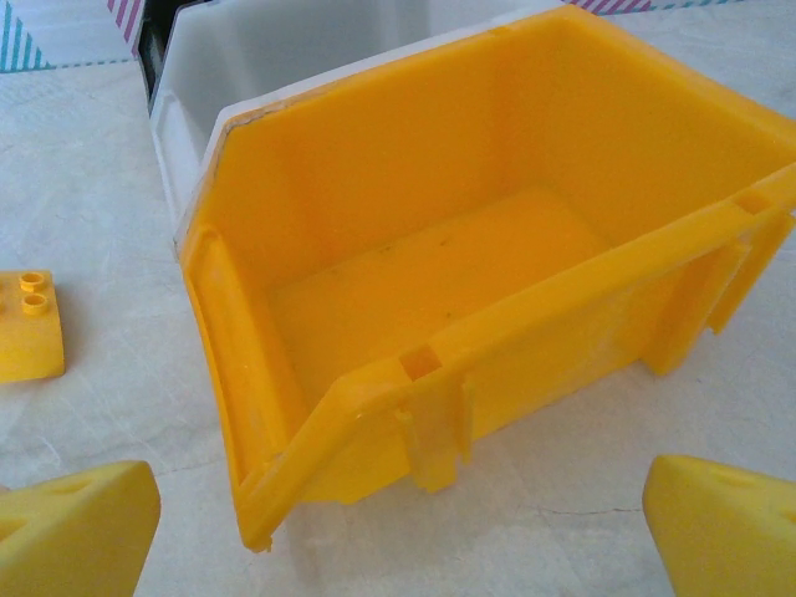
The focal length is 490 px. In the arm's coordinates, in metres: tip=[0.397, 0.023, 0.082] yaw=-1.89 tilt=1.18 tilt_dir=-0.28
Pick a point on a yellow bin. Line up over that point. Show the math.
Yellow bin: pixel (498, 336)
Spot straight below the gripper: (425, 568)
Error right in the picture ≈ 0.022 m
Error up in the picture ≈ 0.026 m
Picture right, in the arm's axes = (cos(yaw), sin(yaw)) = (cos(-1.89), sin(-1.89)) = (-0.314, -0.949)
Picture up, in the arm's axes = (-sin(yaw), cos(yaw)) = (0.949, -0.314)
Move = error right × picture right + error up × picture up = 0.022 × (-0.314, -0.949) + 0.026 × (0.949, -0.314) = (0.018, -0.029) m
Goal = tip + move = (0.397, 0.023) + (0.018, -0.029) = (0.415, -0.006) m
Length of the move = √(0.018² + (-0.029)²) = 0.034 m
Already lined up (within 0.02 m)? 0.034 ≥ 0.02, so no
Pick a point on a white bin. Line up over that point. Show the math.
White bin: pixel (274, 50)
Spot straight below the gripper: (425, 568)
Error right in the picture ≈ -0.064 m
Error up in the picture ≈ 0.236 m
Picture right, in the arm's axes = (cos(yaw), sin(yaw)) = (cos(-1.89), sin(-1.89)) = (-0.314, -0.949)
Picture up, in the arm's axes = (-sin(yaw), cos(yaw)) = (0.949, -0.314)
Move = error right × picture right + error up × picture up = -0.064 × (-0.314, -0.949) + 0.236 × (0.949, -0.314) = (0.244, -0.013) m
Goal = tip + move = (0.397, 0.023) + (0.244, -0.013) = (0.641, 0.010) m
Length of the move = √(0.244² + (-0.013)²) = 0.244 m
Already lined up (within 0.02 m)? 0.244 ≥ 0.02, so no
